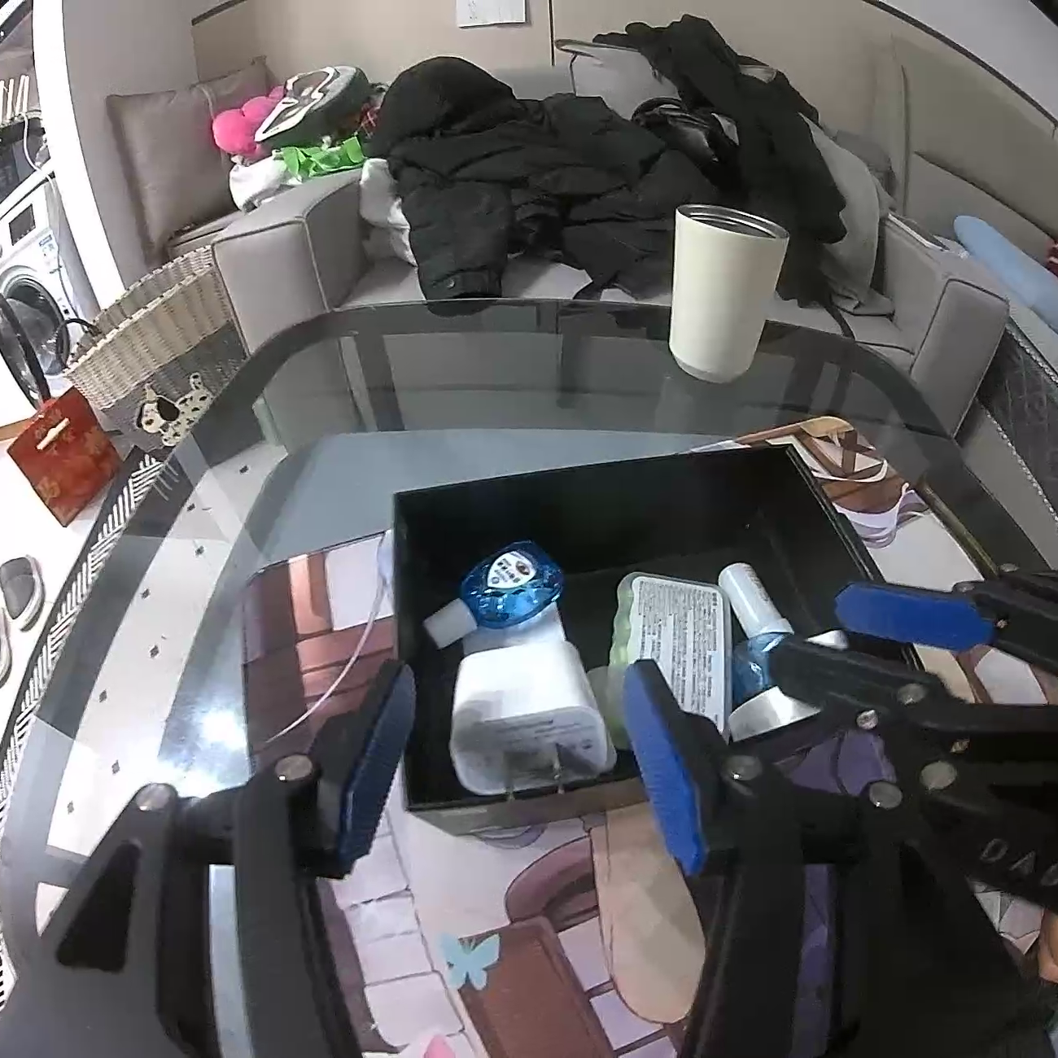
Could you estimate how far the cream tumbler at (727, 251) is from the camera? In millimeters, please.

273 millimeters

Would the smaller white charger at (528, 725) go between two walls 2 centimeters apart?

nope

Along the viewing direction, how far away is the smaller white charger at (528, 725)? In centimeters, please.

12.8 centimeters

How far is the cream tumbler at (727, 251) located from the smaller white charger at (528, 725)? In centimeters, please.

31.5 centimeters

